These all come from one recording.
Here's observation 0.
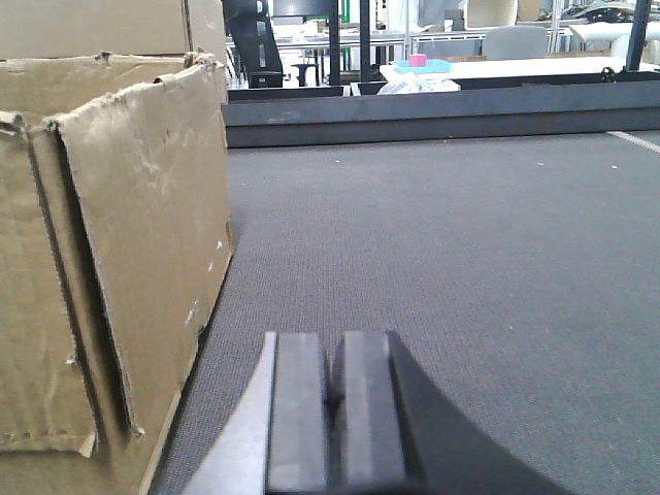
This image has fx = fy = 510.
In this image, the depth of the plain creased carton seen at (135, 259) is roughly 21.9 cm.
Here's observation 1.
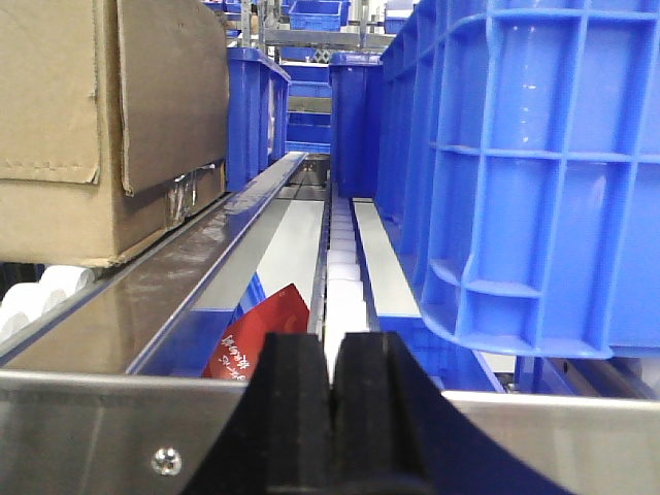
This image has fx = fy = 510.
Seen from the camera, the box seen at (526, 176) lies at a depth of 20.4 cm.
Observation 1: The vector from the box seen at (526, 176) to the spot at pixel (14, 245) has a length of 28.9 cm.
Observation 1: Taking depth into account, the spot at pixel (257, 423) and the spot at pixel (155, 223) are 32.3 cm apart.
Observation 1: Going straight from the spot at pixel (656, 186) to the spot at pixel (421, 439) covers 17.7 cm.
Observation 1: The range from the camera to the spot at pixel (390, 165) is 48.2 cm.
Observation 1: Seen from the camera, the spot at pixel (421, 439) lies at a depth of 7.3 cm.
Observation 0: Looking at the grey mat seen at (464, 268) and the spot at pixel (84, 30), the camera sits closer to the grey mat seen at (464, 268).
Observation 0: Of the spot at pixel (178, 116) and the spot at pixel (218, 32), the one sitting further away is the spot at pixel (218, 32).
